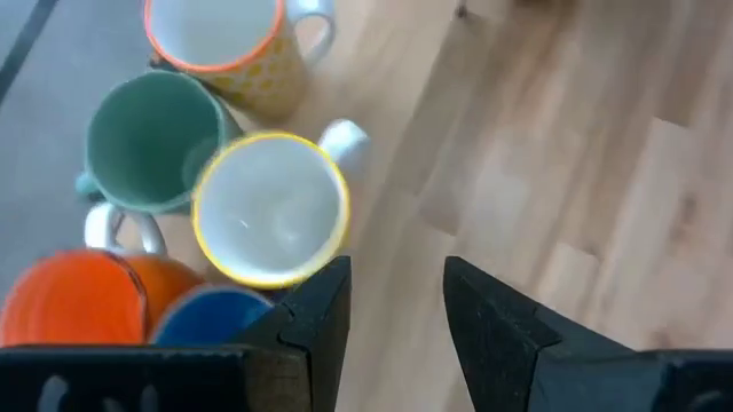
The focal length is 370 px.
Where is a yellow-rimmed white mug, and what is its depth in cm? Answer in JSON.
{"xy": [272, 208], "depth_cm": 22.2}
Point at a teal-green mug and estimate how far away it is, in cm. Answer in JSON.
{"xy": [149, 143], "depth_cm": 26.0}
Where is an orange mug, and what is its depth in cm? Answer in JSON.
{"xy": [75, 300], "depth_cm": 21.3}
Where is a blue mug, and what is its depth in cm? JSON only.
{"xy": [212, 315], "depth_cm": 21.1}
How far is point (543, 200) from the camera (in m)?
0.338
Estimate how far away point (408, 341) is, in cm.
32.9
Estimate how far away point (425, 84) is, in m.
0.313
